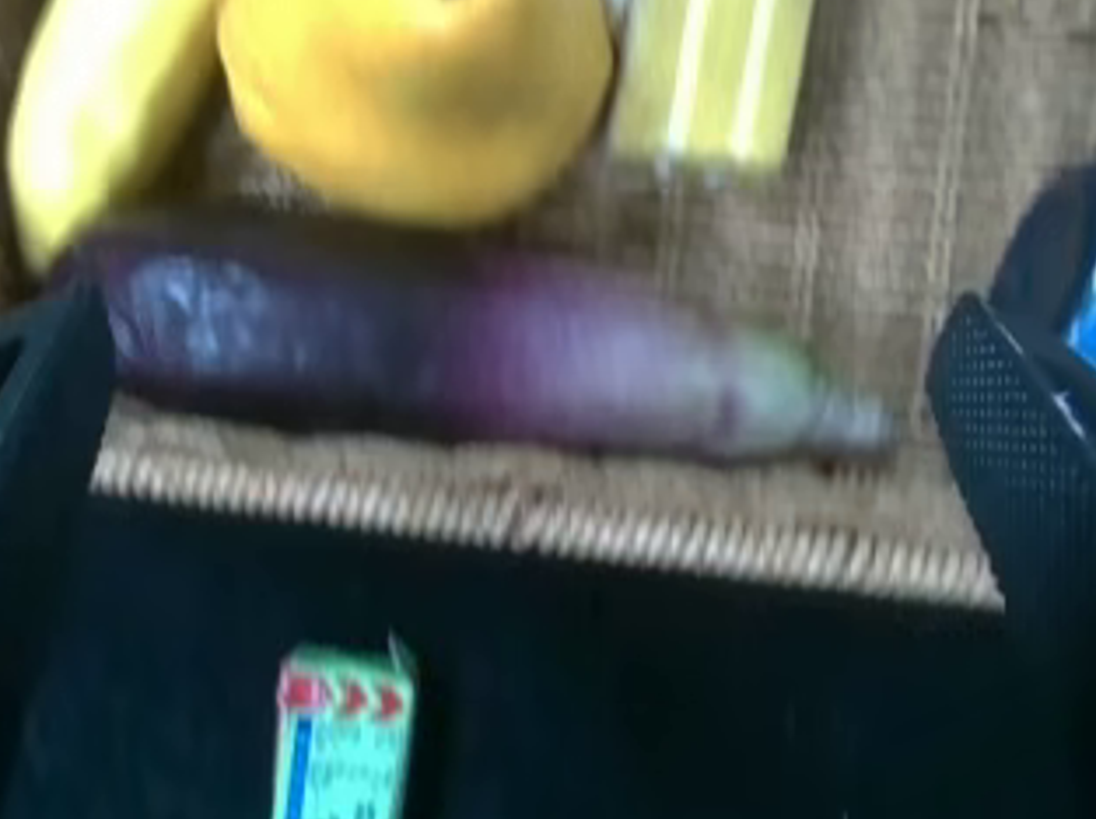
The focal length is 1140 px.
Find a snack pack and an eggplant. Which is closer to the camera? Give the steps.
Snack pack: at (334, 806), depth ≈ 24.9 cm
Eggplant: at (446, 341), depth ≈ 21.1 cm
Depths: 21.1 < 24.9
Answer: eggplant
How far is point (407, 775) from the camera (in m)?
0.267
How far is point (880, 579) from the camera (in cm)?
18.4
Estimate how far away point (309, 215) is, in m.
0.224
